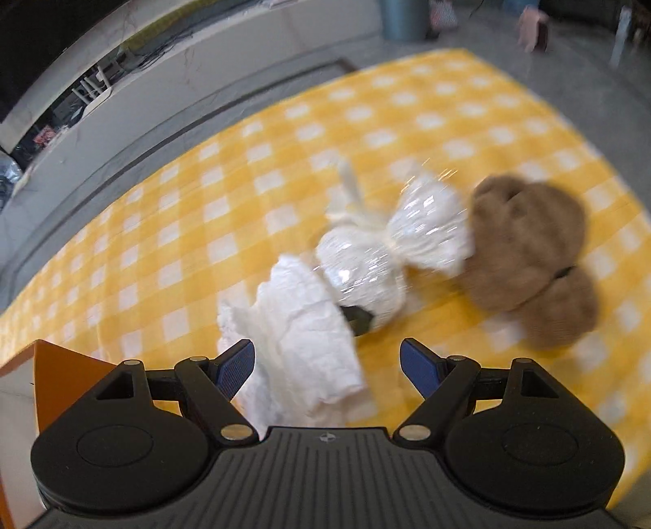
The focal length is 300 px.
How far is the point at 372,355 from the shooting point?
200 millimetres

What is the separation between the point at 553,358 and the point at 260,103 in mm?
1224

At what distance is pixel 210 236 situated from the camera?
27.2 centimetres

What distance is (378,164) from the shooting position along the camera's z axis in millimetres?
264

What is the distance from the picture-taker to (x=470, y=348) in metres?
0.19

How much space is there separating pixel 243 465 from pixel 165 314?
0.770 feet

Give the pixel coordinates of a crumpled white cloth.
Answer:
(296,346)

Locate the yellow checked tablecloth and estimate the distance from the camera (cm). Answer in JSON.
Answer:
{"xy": [228, 195], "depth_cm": 29.0}

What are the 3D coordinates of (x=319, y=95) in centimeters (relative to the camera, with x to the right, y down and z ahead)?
(-0.7, -21.8, 33.2)

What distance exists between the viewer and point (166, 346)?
9.27 inches

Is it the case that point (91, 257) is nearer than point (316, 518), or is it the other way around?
point (316, 518)

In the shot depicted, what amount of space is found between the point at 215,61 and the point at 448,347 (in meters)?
1.49

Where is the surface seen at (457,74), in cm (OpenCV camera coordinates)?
(17.1, -25.5, 30.7)

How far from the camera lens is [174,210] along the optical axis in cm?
30.1

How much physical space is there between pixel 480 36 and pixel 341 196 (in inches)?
62.28

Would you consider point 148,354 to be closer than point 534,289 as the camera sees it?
No

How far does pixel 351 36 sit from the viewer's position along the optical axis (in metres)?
1.19

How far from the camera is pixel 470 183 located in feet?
0.78

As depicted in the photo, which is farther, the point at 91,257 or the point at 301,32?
the point at 301,32
